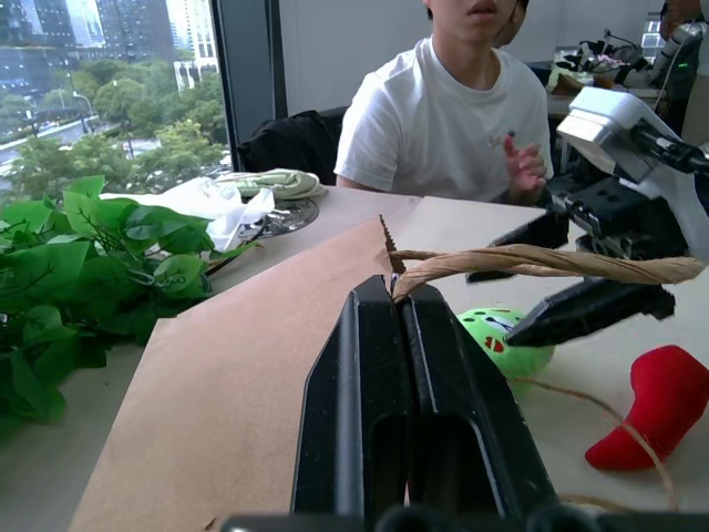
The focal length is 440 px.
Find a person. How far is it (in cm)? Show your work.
Pixel: (443, 99)
Endpoints: (359, 88), (546, 104)
Size in pixels = √((546 − 359)² + (104 − 88)²) = 188 px
True size ≈ 38.2 cm
Distance from the camera = focal length × true size ÷ size in pixels = 440 × 38.2 ÷ 188 = 89.4 cm
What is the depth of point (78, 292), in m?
0.374
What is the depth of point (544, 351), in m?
0.296
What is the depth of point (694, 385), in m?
0.262
